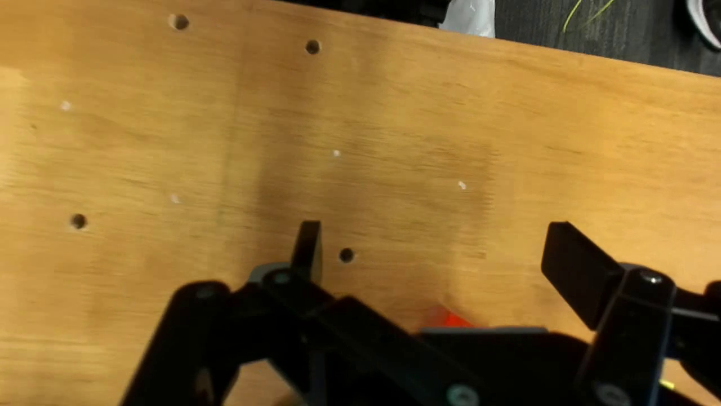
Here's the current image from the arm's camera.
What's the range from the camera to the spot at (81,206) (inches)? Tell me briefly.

The depth is 9.9 in.

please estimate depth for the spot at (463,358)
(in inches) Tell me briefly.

About 3.4 in.

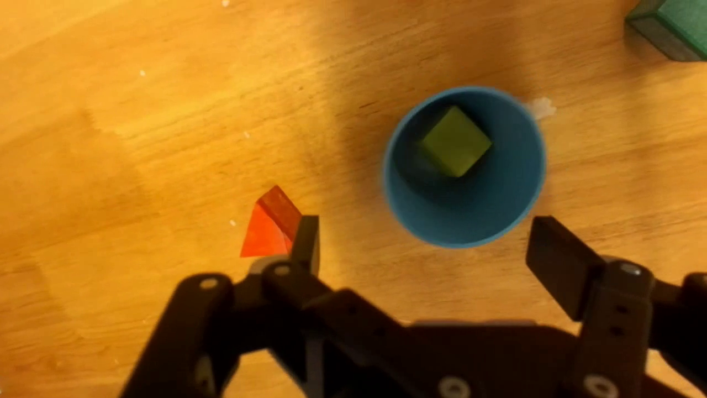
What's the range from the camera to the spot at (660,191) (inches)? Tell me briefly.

The depth is 10.3 in.

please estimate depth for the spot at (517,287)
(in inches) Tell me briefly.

About 11.8 in.

